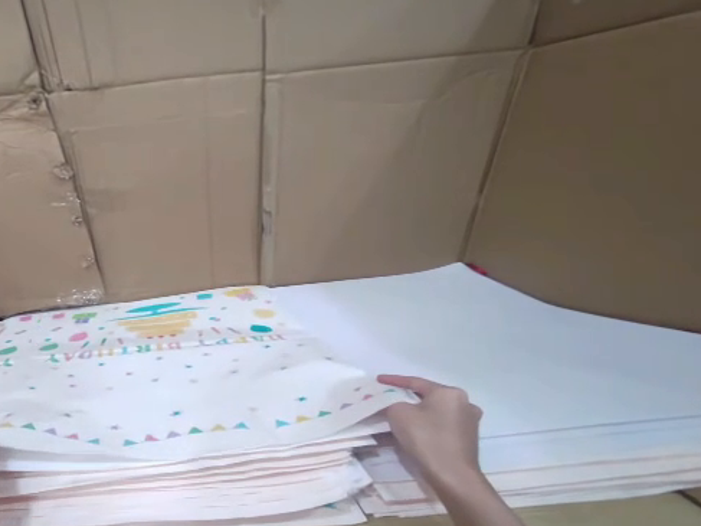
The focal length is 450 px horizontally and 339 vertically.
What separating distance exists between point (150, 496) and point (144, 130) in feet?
2.006

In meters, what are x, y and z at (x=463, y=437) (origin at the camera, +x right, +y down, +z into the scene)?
(0.075, 0.163, 0.363)

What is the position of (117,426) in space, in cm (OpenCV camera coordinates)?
(-18.6, 18.9, 34.0)

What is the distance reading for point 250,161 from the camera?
0.720m

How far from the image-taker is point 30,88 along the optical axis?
0.536 m

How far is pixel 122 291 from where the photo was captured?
28.22 inches

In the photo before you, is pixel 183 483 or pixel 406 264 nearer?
pixel 183 483

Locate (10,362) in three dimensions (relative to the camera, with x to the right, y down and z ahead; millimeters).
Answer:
(-418, 164, 466)

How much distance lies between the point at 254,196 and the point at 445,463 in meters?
0.559

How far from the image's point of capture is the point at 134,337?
0.584 meters

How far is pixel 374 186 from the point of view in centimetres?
82.5

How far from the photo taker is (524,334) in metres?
0.656

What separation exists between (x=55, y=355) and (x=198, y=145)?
45.1cm

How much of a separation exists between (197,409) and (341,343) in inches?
9.03

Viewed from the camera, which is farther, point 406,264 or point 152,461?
point 406,264

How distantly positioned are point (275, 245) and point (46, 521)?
0.629m

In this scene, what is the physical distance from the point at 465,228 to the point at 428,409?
1.920 ft

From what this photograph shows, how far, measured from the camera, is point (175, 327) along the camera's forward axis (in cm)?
62.8

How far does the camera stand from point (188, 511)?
299mm

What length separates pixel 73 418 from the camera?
0.335 metres
